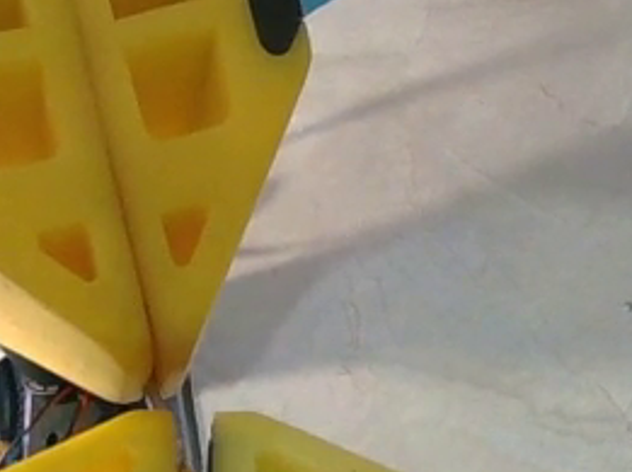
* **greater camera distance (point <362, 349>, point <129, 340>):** point <362, 349>
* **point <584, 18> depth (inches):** 19.8
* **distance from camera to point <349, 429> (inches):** 15.1
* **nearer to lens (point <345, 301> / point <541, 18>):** point <345, 301>
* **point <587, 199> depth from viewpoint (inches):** 16.2
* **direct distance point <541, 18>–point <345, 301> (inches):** 8.0
